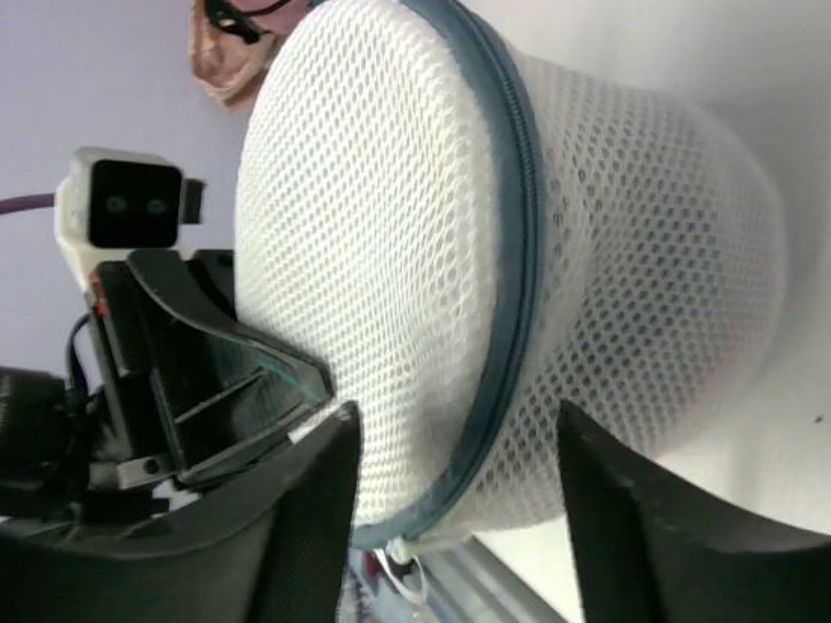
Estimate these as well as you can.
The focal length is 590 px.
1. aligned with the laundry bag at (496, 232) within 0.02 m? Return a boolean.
False
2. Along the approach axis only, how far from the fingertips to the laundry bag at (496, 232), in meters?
About 0.018 m.
